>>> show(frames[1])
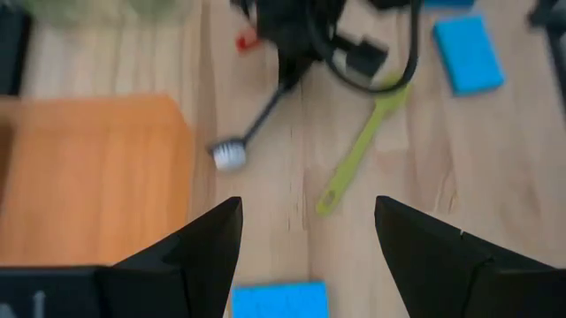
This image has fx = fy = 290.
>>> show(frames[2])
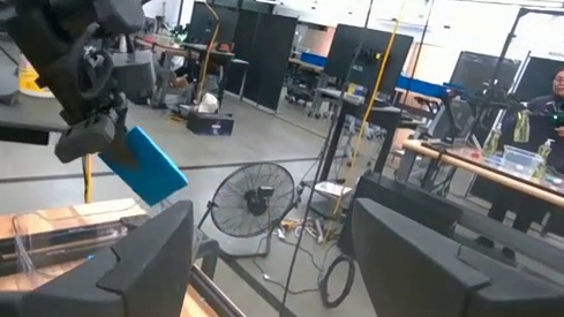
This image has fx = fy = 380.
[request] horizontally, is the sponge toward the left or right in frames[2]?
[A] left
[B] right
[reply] [A] left
